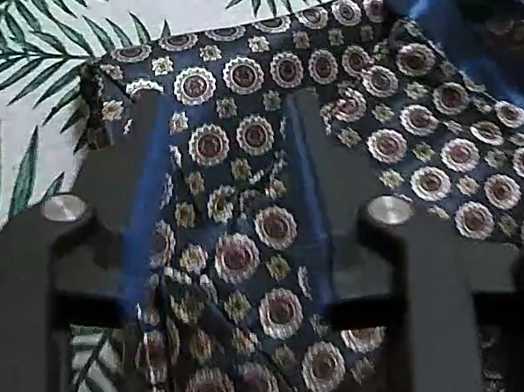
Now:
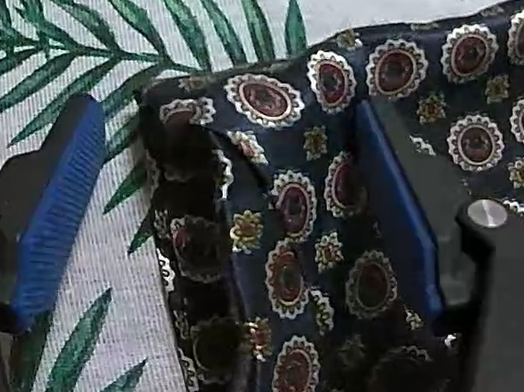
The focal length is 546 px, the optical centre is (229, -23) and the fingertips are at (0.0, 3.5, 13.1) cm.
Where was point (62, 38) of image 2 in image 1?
[36, 50]
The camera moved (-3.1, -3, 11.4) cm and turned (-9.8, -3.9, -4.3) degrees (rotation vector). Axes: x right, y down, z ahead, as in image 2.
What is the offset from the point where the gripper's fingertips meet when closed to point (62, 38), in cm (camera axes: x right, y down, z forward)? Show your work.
Same point in image 1: (36, 50)
Lens distortion: small
Corrected for the turn = (36, 50) rotated by (9.8, 3.9, 4.3) degrees = (77, -57)
Disparity in y = -57 - 38 = -95 px
Pixels from centre = -57 - (-23) = -34 px
Depth = (focal length * move down - pixels from centre * move ahead) / disparity = (546 * (-3) - (-34) * 11.4) / (-95) = (-1638 - (-387.6)) / (-95) = -1250.4 / (-95) = 13.2 cm
Right of the camera ≈ -4.2 cm
Down from the camera ≈ 1.5 cm
From the fingertips = (right, down, depth) - fingertips = (-4.2, 1.5, 13.2) - (0.0, 3.5, 13.1) = (-4.2, -2.0, 0.1) cm
Would closing now pinch that exact spot? no
